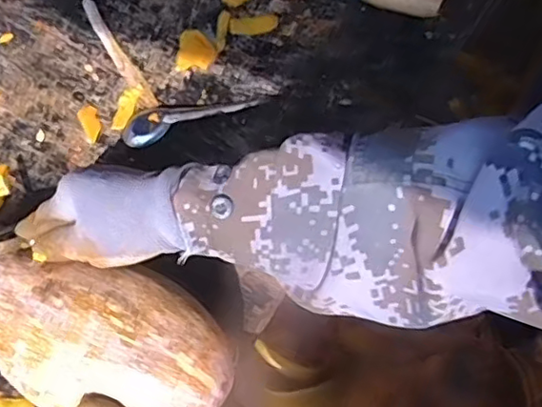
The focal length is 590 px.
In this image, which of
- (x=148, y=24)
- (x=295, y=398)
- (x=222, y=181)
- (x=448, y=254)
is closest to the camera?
(x=448, y=254)

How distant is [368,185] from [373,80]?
0.971 feet

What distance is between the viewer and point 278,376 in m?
0.600

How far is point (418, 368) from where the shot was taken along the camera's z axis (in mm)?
639

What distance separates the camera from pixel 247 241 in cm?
38.5

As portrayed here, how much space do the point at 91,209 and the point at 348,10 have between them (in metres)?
0.408

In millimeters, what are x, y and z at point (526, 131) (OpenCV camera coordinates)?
(140, -40, 339)

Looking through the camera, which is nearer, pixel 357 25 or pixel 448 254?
pixel 448 254

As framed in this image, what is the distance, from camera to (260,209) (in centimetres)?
37.9

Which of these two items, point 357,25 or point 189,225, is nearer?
point 189,225

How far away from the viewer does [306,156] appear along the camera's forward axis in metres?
0.387

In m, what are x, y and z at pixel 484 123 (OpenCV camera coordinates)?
(0.128, -0.049, 0.371)

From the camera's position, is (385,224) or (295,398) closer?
(385,224)

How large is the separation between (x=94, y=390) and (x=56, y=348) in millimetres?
39

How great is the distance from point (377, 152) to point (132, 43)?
1.250 feet

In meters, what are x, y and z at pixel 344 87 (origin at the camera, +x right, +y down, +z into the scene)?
(0.075, -0.122, 0.625)

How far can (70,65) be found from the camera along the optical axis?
2.065 feet

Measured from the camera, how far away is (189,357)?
40.6 cm

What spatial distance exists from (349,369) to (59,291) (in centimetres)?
32.5

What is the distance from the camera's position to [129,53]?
0.637 m

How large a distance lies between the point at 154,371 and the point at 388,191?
0.195 meters

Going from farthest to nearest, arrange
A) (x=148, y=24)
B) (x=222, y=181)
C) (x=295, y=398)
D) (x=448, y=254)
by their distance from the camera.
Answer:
(x=148, y=24) > (x=295, y=398) > (x=222, y=181) > (x=448, y=254)

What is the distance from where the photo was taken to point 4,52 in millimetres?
634
